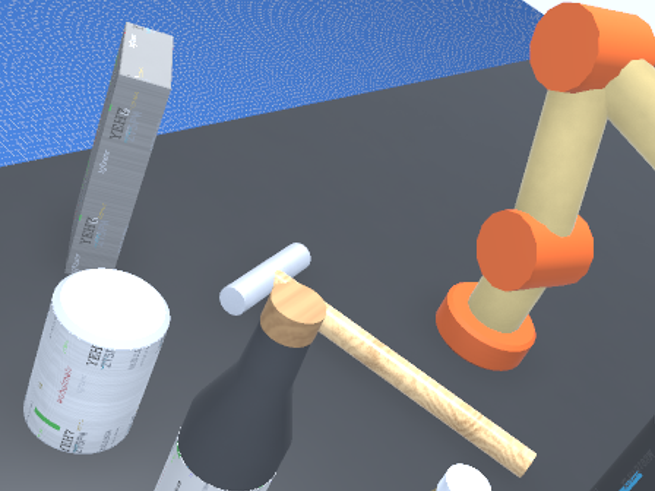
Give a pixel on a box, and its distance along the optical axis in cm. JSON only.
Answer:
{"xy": [120, 148], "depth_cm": 68.2}

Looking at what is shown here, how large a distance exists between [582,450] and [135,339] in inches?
17.91

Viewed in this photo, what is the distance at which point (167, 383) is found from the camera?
69.7 centimetres

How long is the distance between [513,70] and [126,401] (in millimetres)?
1132

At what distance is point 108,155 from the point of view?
68.5 cm

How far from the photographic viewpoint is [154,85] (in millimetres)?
653

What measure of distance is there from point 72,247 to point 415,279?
35.9cm

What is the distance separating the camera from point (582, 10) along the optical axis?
727 millimetres

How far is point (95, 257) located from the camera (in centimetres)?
74.3

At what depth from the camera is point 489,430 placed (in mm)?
753

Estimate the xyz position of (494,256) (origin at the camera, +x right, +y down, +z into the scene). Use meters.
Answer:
(0.154, 0.010, 0.817)

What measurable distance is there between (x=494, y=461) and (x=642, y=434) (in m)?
0.174

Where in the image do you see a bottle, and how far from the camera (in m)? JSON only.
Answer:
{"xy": [225, 455], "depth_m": 0.479}

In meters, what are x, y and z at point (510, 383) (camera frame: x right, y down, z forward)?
(0.177, 0.133, 0.856)

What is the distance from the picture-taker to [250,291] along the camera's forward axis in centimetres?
78.1

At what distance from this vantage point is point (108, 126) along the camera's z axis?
670 mm
